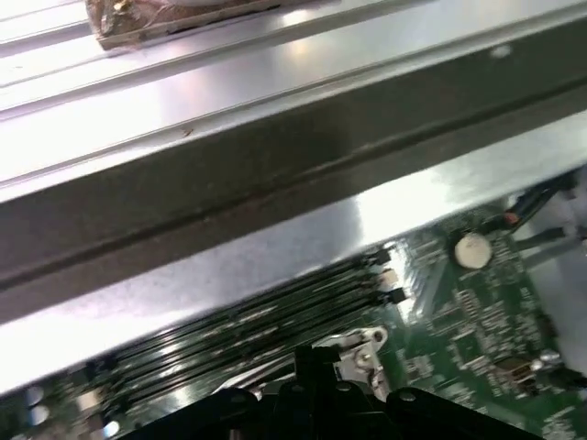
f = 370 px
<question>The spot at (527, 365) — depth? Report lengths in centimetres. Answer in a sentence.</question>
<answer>The spot at (527, 365) has a depth from the camera of 18.5cm.</answer>
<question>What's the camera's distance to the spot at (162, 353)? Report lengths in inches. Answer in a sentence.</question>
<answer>Measured from the camera, the spot at (162, 353) is 7.0in away.</answer>
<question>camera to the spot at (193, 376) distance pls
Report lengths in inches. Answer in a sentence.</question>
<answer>The spot at (193, 376) has a depth from the camera of 7.0in.</answer>
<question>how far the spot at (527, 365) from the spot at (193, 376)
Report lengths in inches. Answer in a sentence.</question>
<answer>From the spot at (527, 365) to the spot at (193, 376) it is 6.7in.</answer>
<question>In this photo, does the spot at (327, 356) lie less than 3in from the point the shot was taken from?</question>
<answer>No</answer>
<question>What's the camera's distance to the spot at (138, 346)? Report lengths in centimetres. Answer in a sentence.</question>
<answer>The distance between the lens and the spot at (138, 346) is 17.6cm.</answer>
